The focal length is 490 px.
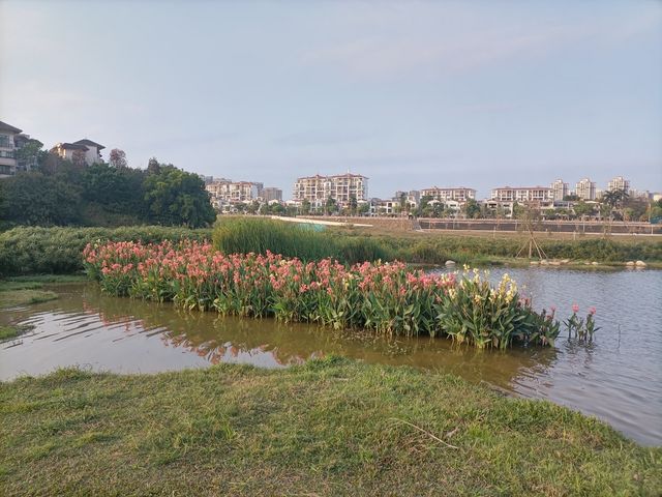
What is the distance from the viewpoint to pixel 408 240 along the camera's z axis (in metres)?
26.3

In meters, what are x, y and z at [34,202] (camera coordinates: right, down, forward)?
(-16.04, -2.49, 26.45)

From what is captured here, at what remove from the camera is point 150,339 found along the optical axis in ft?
24.3

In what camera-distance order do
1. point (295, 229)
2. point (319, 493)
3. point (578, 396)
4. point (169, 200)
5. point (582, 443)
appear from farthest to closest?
1. point (169, 200)
2. point (295, 229)
3. point (578, 396)
4. point (582, 443)
5. point (319, 493)

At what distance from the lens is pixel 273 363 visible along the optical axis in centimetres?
619

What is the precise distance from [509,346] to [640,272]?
600 inches

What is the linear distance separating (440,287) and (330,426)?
4.62 meters

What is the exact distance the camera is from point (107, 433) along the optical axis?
3645 mm

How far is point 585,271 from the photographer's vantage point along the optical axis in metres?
19.0

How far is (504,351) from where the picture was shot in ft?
22.9

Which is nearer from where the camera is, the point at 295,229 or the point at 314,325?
the point at 314,325

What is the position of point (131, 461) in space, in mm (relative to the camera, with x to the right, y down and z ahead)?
(-1308, 1396, 3211)

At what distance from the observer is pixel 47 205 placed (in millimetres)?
26781

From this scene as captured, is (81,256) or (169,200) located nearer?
(81,256)

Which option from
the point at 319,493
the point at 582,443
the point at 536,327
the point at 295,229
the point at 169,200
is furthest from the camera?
the point at 169,200

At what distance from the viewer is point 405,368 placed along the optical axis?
18.5 ft

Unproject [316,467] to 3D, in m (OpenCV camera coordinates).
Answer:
(-0.10, 1.41, 3.16)

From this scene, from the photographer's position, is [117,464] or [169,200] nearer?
[117,464]

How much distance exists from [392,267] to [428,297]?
118 cm

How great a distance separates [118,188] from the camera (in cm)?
3253

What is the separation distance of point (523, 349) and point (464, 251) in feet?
61.5

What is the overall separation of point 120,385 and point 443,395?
10.2ft

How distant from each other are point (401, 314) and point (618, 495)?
505cm
